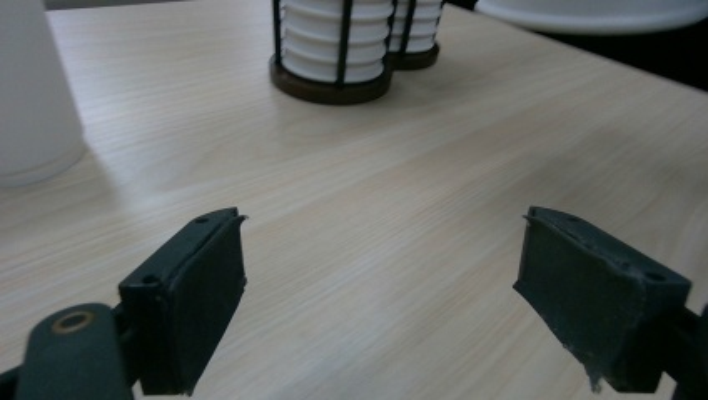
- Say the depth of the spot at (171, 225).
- I'd say 177 mm.
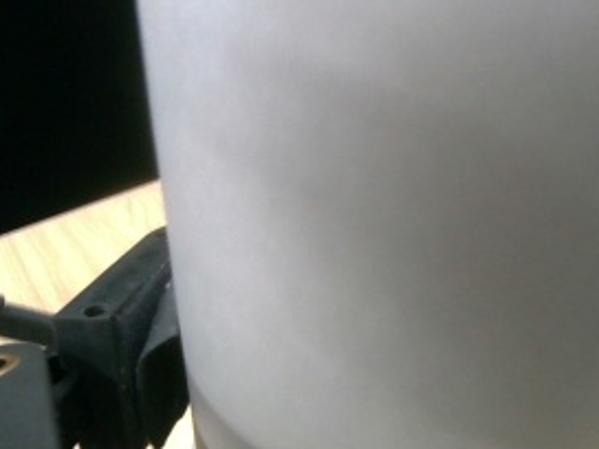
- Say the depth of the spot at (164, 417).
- I'd say 76 mm.
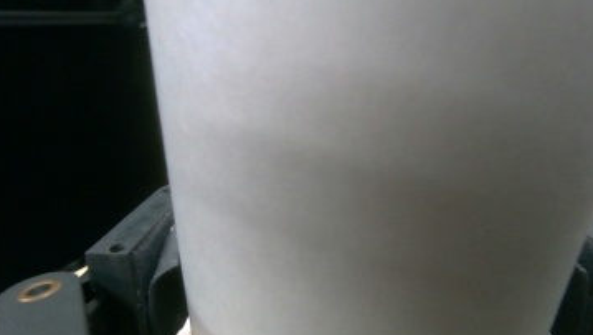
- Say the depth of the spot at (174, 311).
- I'd say 75 mm.
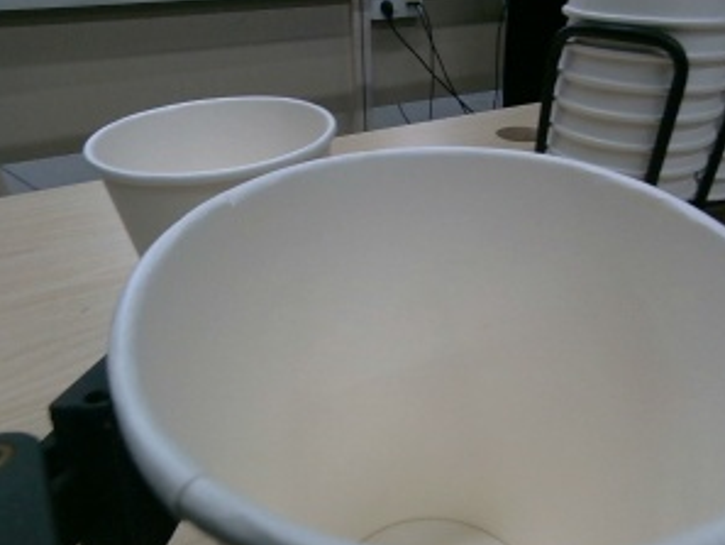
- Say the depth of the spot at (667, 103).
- I'd say 237 mm.
